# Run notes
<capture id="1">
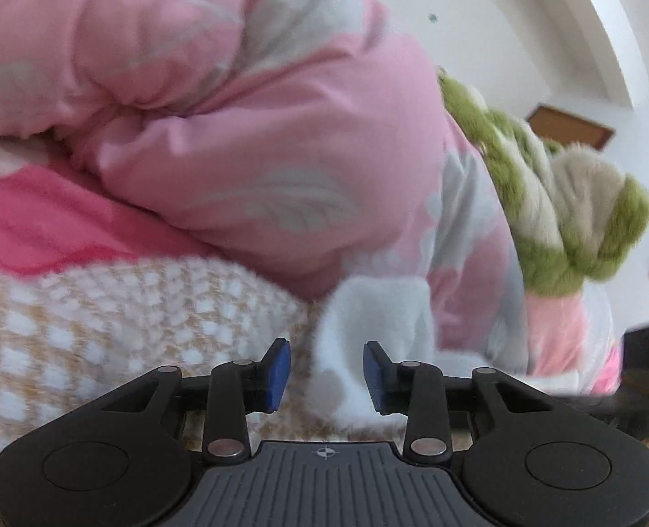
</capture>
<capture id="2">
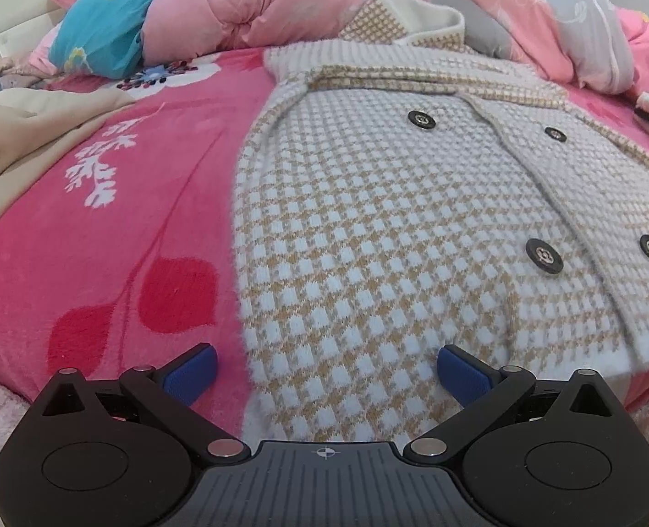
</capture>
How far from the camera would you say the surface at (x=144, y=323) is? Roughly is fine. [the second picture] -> about 154 mm
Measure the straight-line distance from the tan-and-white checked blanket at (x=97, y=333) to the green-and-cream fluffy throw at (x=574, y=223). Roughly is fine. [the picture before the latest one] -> about 385 mm
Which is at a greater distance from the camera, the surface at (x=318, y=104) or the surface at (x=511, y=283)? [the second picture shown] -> the surface at (x=318, y=104)
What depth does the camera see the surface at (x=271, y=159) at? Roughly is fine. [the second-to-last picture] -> about 161 mm
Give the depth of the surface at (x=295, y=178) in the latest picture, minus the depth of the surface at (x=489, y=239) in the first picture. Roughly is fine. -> -51 mm
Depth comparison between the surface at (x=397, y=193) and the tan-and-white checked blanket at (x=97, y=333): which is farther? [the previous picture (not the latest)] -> the surface at (x=397, y=193)
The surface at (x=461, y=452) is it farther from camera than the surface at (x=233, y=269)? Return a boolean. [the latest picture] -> false
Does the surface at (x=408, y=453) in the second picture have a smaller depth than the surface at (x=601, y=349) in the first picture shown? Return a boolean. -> true
